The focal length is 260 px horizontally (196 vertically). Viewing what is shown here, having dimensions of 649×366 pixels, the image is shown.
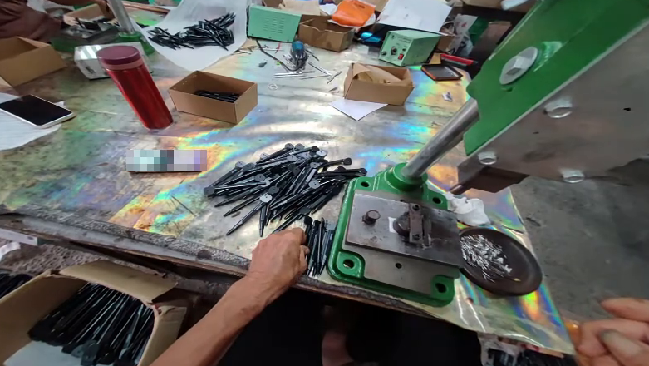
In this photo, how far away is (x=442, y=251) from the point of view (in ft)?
1.230

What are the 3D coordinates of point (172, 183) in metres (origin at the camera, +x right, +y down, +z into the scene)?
(-0.257, 0.002, 0.415)

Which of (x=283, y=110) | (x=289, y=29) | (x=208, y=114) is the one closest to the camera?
(x=208, y=114)

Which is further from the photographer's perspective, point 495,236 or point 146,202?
point 495,236

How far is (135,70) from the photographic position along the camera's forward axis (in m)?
0.375

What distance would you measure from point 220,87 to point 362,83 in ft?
1.093

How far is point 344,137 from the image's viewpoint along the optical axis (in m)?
0.559

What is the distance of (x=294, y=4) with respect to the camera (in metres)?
0.868

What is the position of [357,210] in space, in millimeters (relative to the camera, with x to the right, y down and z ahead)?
(45, 52, 391)

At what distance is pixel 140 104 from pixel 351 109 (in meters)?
0.454

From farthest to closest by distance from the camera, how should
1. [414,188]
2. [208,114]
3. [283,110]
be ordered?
[283,110], [208,114], [414,188]

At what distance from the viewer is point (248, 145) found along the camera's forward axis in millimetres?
495

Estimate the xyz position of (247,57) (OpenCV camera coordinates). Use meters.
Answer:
(-0.233, -0.505, 0.734)

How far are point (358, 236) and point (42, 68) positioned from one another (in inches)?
34.03

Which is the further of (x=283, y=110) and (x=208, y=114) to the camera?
(x=283, y=110)

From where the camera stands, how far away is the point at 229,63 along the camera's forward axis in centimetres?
69.6

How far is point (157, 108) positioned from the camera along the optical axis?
0.455 meters

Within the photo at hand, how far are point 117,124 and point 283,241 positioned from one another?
0.482 m

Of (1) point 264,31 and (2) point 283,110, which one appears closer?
(2) point 283,110

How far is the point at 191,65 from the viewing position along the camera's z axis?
655 mm

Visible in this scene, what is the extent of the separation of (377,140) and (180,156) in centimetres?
40.1

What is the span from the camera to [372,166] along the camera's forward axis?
519 millimetres

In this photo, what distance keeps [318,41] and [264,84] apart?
33.4 centimetres
